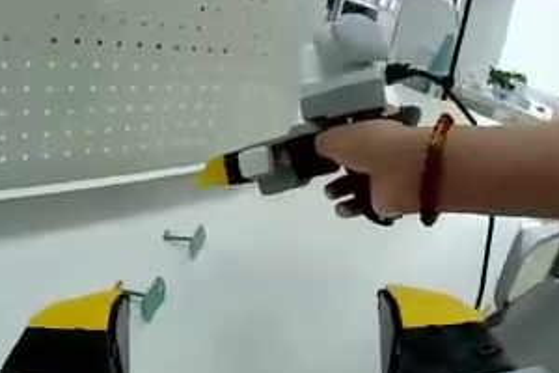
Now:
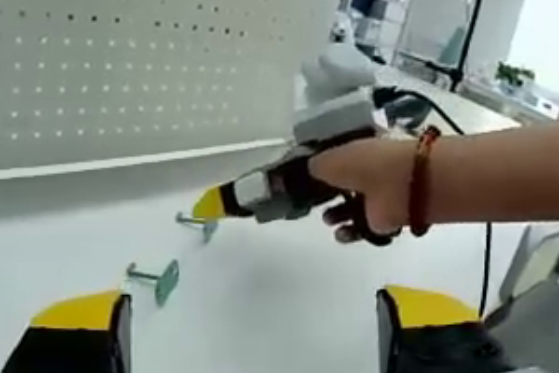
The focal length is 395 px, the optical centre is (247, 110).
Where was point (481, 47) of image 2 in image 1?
[471, 53]
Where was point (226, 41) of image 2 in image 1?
[209, 60]
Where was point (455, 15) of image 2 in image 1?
[445, 23]
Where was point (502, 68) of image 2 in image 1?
[493, 72]
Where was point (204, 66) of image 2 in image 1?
[187, 85]
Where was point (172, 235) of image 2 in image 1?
[158, 253]
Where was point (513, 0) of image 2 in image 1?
[502, 5]
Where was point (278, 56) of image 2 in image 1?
[262, 73]
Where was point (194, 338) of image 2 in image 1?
[180, 352]
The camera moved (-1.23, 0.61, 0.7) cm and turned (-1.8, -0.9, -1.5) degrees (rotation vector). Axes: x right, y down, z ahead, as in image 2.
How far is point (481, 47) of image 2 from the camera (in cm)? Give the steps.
Match in image 1: (471, 53)
Lens distortion: too large to triangulate
Depth: about 487.5 cm
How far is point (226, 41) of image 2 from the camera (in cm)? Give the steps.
Match in image 1: (209, 60)
Lens distortion: small
With the camera's turn undone = (209, 60) rotated by (1.8, 0.9, 1.5) degrees = (217, 47)
Parallax in x = 217 - 226 = -9 px, too small to triangulate
Depth: about 50.5 cm
